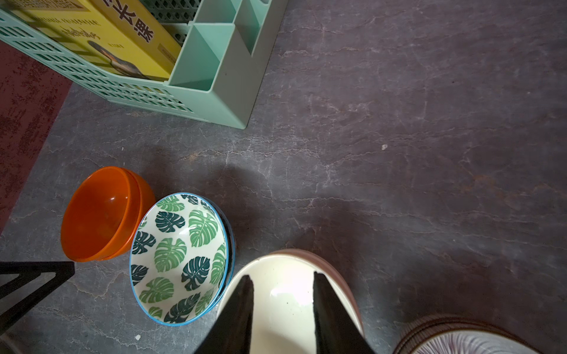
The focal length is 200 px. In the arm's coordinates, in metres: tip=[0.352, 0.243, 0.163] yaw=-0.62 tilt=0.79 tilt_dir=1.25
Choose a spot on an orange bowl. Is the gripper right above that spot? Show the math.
Orange bowl: pixel (99, 224)
Where the gripper would land: (304, 267)
Gap right in the image ≈ -0.298 m
Gap up in the image ≈ 0.033 m
Image right, in the arm's axes = (cos(yaw), sin(yaw)) = (cos(-0.62), sin(-0.62)) = (0.814, -0.581)
Image up, in the arm's axes = (-sin(yaw), cos(yaw)) = (0.581, 0.814)
Move = gap right × image right + gap up × image up = -0.298 × (0.814, -0.581) + 0.033 × (0.581, 0.814) = (-0.223, 0.200) m
New position = tip + move = (0.352, 0.243) + (-0.223, 0.200) = (0.129, 0.443) m
Distance to move = √((-0.223)² + 0.200²) = 0.300 m
Lined up (within 0.02 m)? 0.300 ≥ 0.02, so no
